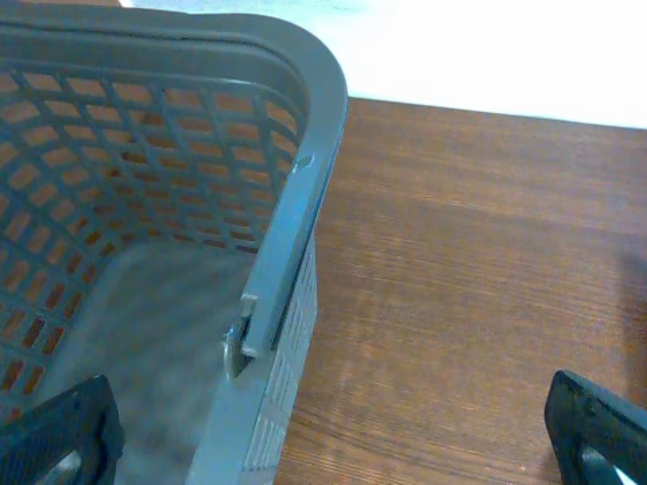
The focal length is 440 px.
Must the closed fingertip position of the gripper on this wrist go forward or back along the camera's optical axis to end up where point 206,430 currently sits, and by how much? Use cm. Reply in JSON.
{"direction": "forward", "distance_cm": 5.3}

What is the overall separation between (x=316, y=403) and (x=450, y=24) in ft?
1.380

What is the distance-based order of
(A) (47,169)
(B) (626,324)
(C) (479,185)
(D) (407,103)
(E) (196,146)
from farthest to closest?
(D) (407,103), (C) (479,185), (B) (626,324), (A) (47,169), (E) (196,146)

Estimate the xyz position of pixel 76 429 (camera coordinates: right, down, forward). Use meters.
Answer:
(-0.047, 0.036, 0.084)

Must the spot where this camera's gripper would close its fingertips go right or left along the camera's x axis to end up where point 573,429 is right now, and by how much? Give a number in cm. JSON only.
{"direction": "right", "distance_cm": 4.7}

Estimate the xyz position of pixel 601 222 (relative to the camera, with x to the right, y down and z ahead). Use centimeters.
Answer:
(30.0, -2.1, 46.0)

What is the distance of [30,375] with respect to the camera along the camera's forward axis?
402mm

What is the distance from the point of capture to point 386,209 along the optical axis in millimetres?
501

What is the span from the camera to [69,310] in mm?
434

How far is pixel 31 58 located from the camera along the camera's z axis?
29.5 cm

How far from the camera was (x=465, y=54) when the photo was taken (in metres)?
0.500

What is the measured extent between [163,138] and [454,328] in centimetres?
31.4

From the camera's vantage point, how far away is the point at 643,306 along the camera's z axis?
413 mm

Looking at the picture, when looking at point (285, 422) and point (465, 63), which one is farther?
point (465, 63)

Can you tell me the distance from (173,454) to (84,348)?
0.469 feet

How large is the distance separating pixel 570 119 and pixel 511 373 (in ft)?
1.093

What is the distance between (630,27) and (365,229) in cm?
33.1

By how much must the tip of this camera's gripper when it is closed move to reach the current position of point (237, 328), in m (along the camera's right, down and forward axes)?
(-0.031, -0.004, 0.058)

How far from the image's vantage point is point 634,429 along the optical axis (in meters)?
0.068

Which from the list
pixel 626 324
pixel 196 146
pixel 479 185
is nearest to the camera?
pixel 196 146

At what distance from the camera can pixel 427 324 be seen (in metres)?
0.431

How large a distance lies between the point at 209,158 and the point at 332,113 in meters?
0.163

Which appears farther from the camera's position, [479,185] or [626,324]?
[479,185]

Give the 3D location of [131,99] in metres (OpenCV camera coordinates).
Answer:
(-0.134, -0.100, 0.307)

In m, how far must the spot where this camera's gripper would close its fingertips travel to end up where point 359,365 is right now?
0.336

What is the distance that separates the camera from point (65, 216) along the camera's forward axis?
40.9 cm

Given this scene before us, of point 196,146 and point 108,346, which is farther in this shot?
point 108,346
